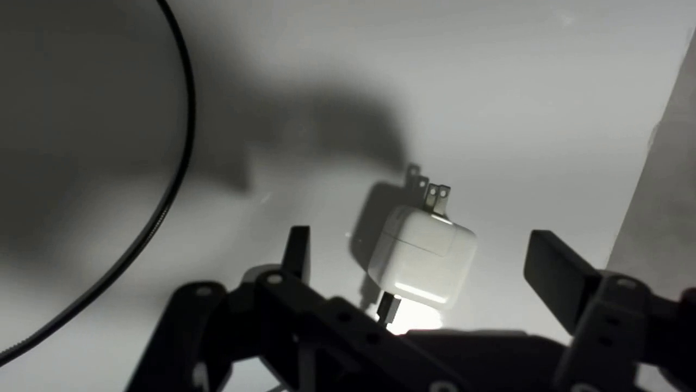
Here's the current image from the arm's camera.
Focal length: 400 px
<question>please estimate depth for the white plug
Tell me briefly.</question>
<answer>Estimated at 7.8 inches.</answer>
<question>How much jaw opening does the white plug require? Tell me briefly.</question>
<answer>roughly 1.9 inches</answer>
